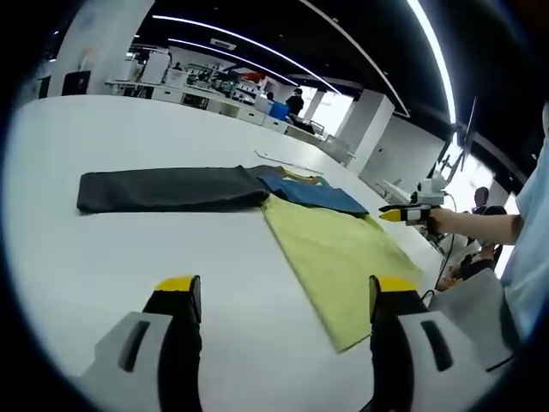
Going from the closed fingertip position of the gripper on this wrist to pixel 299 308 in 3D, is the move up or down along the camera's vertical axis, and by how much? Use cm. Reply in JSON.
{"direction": "down", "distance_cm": 6.1}

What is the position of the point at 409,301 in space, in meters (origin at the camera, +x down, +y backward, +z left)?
(0.050, -0.063, -0.063)

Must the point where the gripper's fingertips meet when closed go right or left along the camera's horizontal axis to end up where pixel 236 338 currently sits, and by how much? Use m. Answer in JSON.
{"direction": "left", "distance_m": 0.035}

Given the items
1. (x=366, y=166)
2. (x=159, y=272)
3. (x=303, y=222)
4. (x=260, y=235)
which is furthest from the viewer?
(x=366, y=166)

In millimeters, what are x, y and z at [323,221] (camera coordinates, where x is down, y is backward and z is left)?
(40, -348, -80)

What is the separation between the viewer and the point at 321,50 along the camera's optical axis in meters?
3.062

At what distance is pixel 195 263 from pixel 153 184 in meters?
0.144

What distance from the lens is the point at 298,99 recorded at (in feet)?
14.635

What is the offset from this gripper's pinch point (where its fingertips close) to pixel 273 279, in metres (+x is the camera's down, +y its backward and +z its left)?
(0.035, -0.060, 0.008)

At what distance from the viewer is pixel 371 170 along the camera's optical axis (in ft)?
16.346

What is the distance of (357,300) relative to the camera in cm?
20.0

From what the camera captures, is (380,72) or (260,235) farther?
(380,72)

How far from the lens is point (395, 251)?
15.02 inches

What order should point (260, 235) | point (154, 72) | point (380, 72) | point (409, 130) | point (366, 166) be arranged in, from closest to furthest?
point (260, 235), point (154, 72), point (380, 72), point (409, 130), point (366, 166)

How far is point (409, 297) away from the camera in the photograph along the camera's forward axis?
0.066m

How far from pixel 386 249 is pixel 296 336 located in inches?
13.05

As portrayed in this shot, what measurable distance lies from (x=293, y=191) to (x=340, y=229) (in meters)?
0.127

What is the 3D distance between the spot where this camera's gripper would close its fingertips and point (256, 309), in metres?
0.058

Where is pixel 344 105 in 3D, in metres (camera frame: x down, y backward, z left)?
(-3.163, -5.151, -2.028)

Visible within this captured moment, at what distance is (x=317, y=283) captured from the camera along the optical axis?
0.671 ft

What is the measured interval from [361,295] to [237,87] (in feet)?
20.603

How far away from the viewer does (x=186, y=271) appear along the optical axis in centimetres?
14.3

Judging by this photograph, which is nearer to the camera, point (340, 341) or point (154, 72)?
point (340, 341)

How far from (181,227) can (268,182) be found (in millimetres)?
219

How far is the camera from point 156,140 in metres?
0.329

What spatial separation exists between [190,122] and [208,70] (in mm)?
5690

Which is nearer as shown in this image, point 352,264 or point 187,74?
point 352,264
